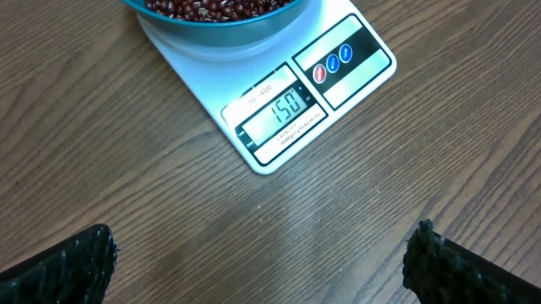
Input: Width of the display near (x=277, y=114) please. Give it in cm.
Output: 2 cm
